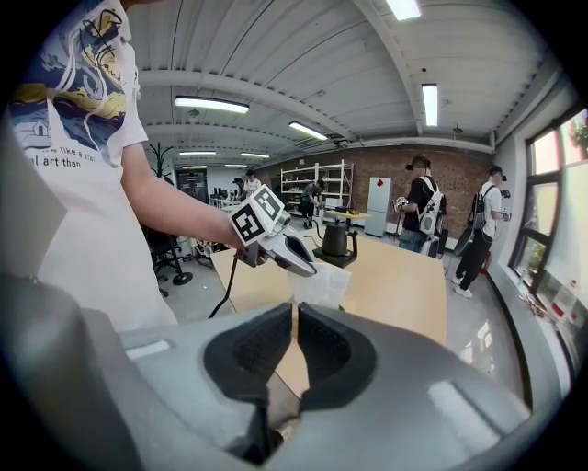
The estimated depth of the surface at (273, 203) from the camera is 24 centimeters.
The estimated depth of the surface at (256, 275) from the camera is 56 centimeters.
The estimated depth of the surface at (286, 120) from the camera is 287 centimeters.
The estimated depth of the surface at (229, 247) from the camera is 207 centimeters.
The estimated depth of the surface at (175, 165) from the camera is 450 centimeters.
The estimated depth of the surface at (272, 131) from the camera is 354 centimeters.
